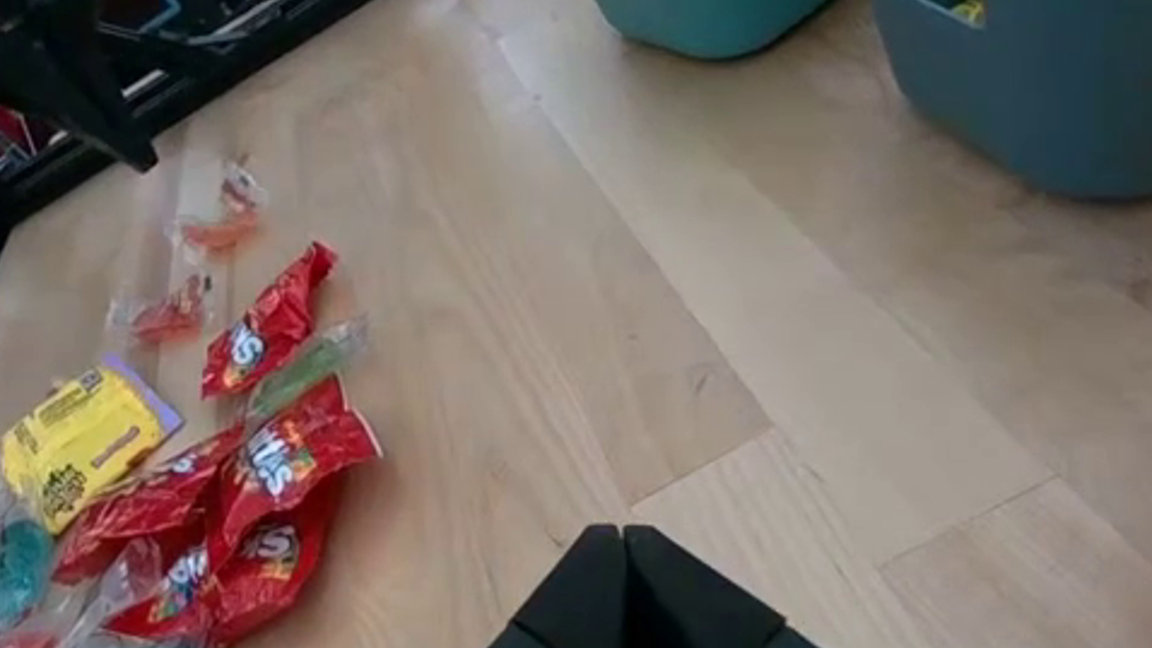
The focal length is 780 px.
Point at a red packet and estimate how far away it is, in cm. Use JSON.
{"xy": [251, 348], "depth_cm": 35.3}
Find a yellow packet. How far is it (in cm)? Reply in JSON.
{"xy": [102, 422], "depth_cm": 36.0}
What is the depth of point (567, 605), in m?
0.08
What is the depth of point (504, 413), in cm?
27.3
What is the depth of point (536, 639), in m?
0.07
